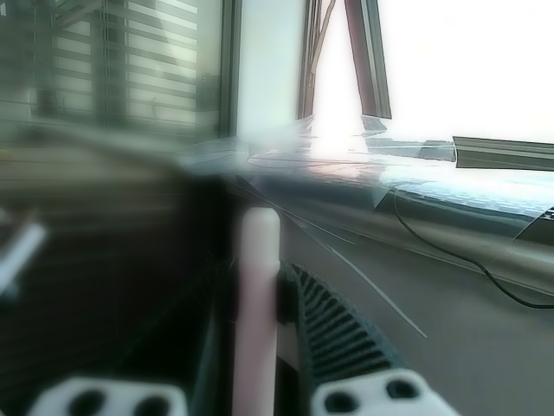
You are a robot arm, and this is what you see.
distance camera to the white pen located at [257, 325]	13 cm
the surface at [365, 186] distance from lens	38 cm
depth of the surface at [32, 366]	50 cm
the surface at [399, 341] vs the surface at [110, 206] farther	the surface at [110, 206]
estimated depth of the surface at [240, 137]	53 cm
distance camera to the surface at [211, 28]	54 cm
